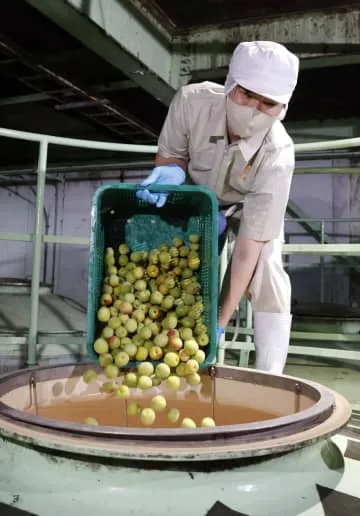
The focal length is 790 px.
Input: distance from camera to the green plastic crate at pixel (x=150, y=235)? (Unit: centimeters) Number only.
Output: 272
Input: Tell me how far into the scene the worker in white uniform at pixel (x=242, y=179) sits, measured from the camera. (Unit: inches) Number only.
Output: 106
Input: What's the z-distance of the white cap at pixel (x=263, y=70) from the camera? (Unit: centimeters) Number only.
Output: 241
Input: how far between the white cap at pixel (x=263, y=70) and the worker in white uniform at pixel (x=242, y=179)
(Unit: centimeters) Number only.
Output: 42
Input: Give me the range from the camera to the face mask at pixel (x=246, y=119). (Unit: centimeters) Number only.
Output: 253
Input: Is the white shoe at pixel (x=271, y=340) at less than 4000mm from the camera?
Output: yes
